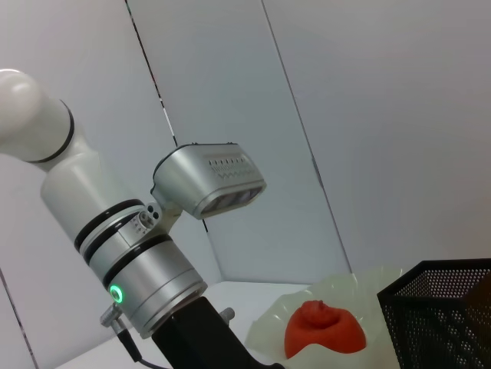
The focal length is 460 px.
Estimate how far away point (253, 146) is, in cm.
81.1
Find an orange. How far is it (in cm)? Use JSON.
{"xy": [324, 329], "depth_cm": 49.7}
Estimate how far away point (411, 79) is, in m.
0.539
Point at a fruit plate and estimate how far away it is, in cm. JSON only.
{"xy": [367, 289], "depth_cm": 59.0}
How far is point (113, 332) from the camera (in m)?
0.914
